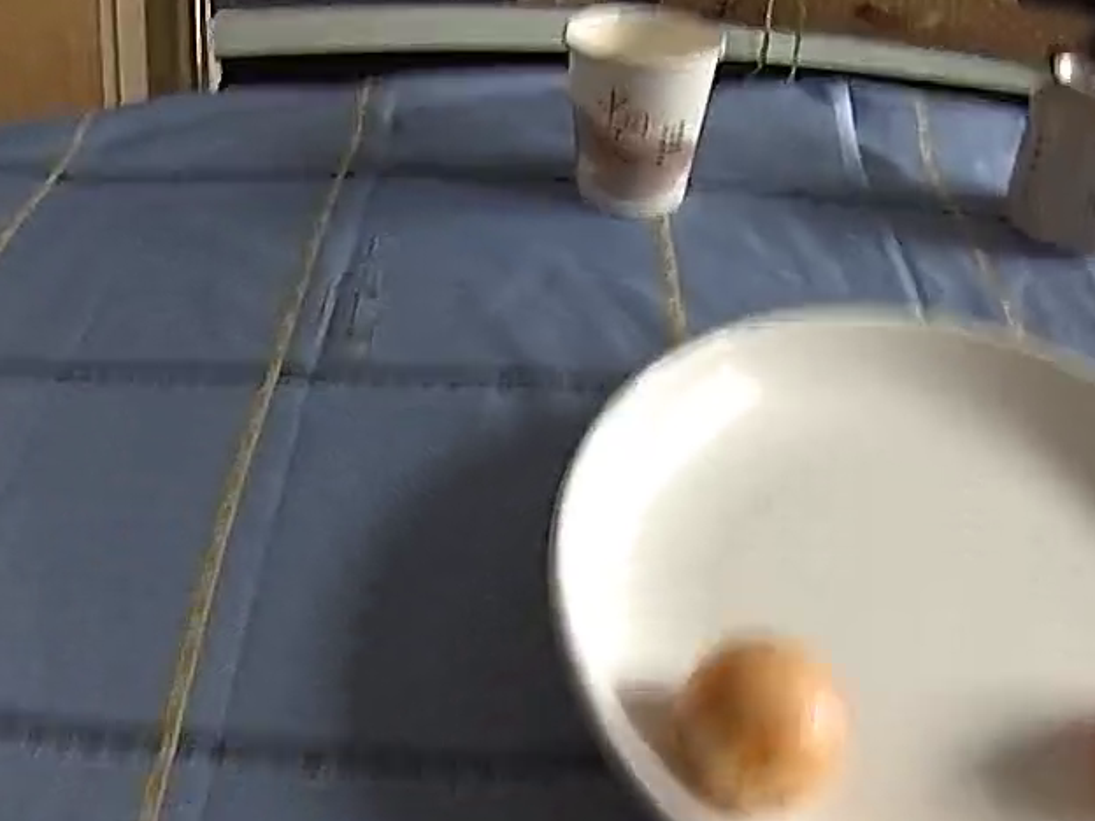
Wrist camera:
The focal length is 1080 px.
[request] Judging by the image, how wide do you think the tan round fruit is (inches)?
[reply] 1.8 in or so.
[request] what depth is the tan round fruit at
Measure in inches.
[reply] About 10.0 in.
